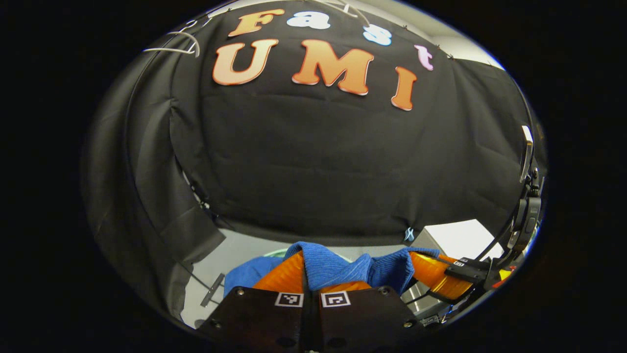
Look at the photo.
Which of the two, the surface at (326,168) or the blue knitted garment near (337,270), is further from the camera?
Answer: It would be the surface at (326,168).
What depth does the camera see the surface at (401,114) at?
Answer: About 23.0 inches.
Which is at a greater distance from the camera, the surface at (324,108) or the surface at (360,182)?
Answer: The surface at (360,182), it's more distant.
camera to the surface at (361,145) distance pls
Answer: The depth is 26.7 inches.
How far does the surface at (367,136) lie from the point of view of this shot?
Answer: Estimated at 25.9 inches.
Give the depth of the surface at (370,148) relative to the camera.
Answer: 26.7 inches or so.
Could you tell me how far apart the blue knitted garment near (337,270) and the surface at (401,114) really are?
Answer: 29.6 inches
